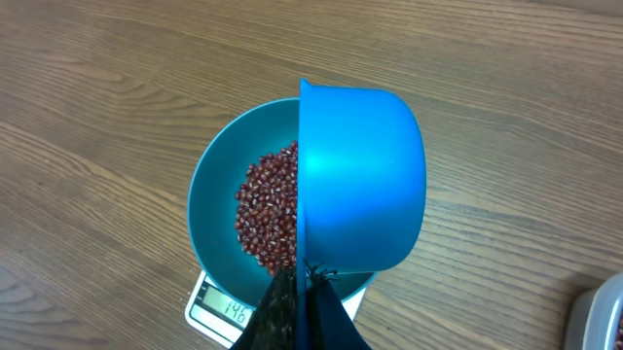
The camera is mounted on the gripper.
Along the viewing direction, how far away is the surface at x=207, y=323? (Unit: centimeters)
Roughly 30.9 centimeters.
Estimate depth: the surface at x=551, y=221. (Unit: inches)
Roughly 11.8 inches.
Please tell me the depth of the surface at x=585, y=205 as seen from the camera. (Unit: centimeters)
Roughly 30.0 centimeters.
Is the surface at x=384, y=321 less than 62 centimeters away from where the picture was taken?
Yes.
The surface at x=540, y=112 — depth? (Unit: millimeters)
Roughly 332 millimeters.
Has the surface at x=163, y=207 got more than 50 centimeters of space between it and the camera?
No.
